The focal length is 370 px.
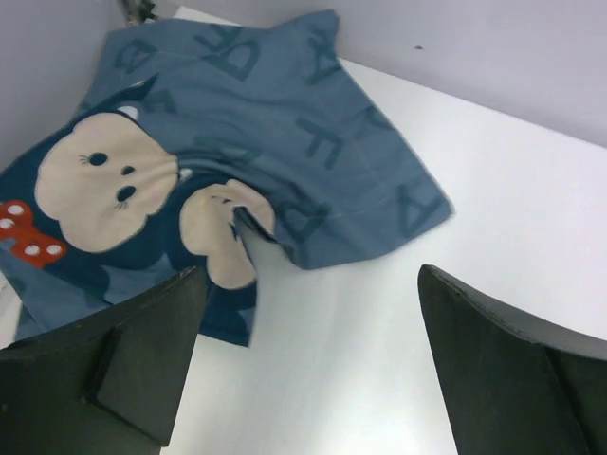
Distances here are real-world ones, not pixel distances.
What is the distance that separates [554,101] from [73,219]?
1.655 feet

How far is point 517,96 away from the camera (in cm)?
41.1

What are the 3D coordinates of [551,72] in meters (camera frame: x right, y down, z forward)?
(0.246, -0.158, 0.371)

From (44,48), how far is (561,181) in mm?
551

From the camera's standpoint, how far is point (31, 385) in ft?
0.19

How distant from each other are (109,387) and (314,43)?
398 mm

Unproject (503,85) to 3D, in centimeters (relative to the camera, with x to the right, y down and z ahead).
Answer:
(21.5, -15.7, 40.4)

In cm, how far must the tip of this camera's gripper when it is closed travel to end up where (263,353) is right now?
20.5

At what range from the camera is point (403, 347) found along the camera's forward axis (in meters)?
0.34

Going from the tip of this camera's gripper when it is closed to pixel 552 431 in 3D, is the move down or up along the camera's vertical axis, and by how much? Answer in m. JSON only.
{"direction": "down", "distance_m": 0.019}

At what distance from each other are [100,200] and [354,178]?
0.24 metres

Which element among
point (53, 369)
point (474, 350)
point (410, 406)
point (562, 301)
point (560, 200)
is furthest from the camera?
point (560, 200)

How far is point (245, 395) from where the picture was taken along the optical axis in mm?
316

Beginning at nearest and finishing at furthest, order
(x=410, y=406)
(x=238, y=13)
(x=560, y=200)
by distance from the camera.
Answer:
1. (x=410, y=406)
2. (x=560, y=200)
3. (x=238, y=13)

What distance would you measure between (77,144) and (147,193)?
3.06 inches

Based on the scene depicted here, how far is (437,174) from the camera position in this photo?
397 mm

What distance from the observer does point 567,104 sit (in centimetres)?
39.9

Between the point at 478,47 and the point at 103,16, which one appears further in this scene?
the point at 103,16

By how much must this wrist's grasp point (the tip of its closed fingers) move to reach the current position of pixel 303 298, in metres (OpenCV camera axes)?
(-0.005, 0.046, 0.196)

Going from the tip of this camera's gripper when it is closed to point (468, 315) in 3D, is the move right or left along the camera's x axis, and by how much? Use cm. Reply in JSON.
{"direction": "right", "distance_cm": 4.3}

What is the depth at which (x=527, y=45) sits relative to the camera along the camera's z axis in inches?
13.93

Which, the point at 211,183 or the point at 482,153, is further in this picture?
the point at 482,153

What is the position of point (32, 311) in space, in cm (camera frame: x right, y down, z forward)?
(-23.5, 7.1, 31.2)

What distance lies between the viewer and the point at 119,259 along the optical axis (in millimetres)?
331

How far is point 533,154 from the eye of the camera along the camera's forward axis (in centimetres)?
41.6

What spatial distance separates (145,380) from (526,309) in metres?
0.37

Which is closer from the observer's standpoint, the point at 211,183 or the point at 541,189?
the point at 211,183
